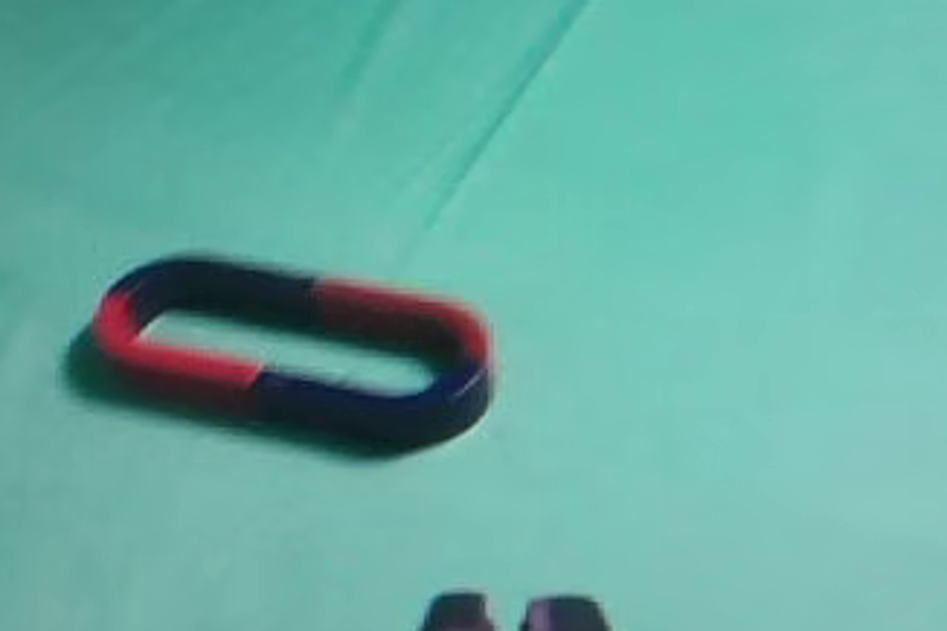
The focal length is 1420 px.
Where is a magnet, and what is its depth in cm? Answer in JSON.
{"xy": [381, 402], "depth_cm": 50.6}
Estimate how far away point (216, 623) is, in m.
0.461
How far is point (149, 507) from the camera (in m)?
0.497
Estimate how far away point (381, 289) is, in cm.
54.8
